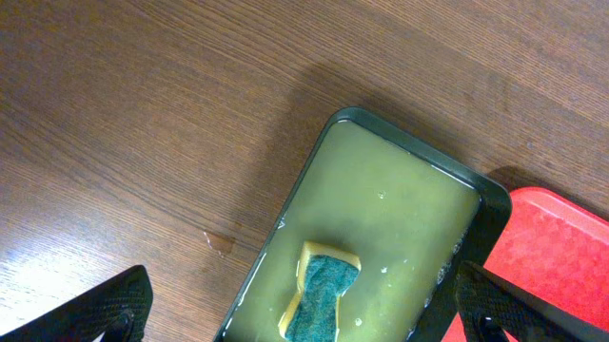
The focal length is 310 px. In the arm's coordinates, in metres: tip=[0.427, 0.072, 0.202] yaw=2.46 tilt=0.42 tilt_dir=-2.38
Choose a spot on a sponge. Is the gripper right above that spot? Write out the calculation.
Sponge: at (328, 266)
Spot straight below the gripper: (291, 198)
Error right in the picture ≈ 0.034 m
Error up in the picture ≈ -0.061 m
Picture right, in the arm's axes = (cos(yaw), sin(yaw)) = (cos(2.46), sin(2.46)) = (-0.777, 0.630)
Picture up, in the arm's axes = (-sin(yaw), cos(yaw)) = (-0.630, -0.777)
Move = error right · picture right + error up · picture up = 0.034 · (-0.777, 0.630) + (-0.061) · (-0.630, -0.777) = (0.012, 0.069) m
Goal = tip + move = (0.427, 0.072) + (0.012, 0.069) = (0.439, 0.141) m
Distance to move = √(0.012² + 0.069²) = 0.070 m
Lined up (within 0.02 m)? 0.070 ≥ 0.02, so no
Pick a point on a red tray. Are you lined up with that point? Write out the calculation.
Red tray: at (548, 256)
Spot straight below the gripper: (291, 198)
Error right in the picture ≈ 0.274 m
Error up in the picture ≈ -0.063 m
Picture right, in the arm's axes = (cos(yaw), sin(yaw)) = (cos(2.46), sin(2.46)) = (-0.777, 0.630)
Picture up, in the arm's axes = (-sin(yaw), cos(yaw)) = (-0.630, -0.777)
Move = error right · picture right + error up · picture up = 0.274 · (-0.777, 0.630) + (-0.063) · (-0.630, -0.777) = (-0.173, 0.222) m
Goal = tip + move = (0.427, 0.072) + (-0.173, 0.222) = (0.254, 0.294) m
Distance to move = √((-0.173)² + 0.222²) = 0.281 m
Lined up (within 0.02 m)? 0.281 ≥ 0.02, so no
